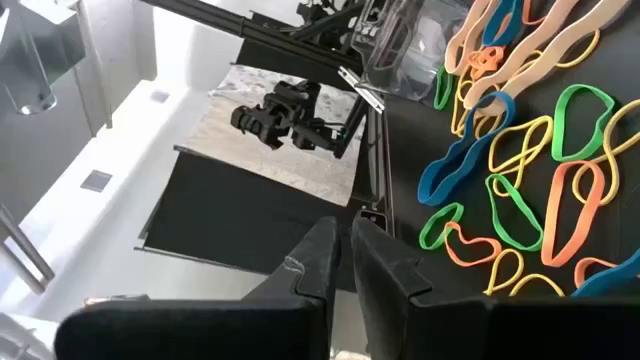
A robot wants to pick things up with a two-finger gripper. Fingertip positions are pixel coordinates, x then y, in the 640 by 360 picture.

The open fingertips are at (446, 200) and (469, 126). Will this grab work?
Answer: No

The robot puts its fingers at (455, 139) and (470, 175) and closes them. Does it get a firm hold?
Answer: Yes

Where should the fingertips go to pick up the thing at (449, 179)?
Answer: [[456, 134], [468, 187]]

